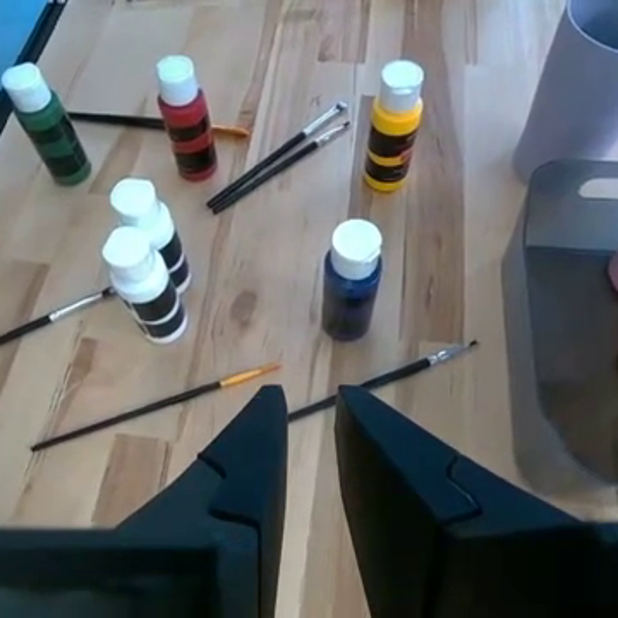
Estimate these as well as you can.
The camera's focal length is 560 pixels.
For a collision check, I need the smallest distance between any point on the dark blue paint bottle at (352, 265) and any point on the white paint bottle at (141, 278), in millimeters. 89
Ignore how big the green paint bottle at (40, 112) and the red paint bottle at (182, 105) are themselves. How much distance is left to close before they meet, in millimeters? 72
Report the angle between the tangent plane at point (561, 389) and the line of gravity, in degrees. 87
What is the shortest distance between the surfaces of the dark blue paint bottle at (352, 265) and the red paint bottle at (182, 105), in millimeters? 150
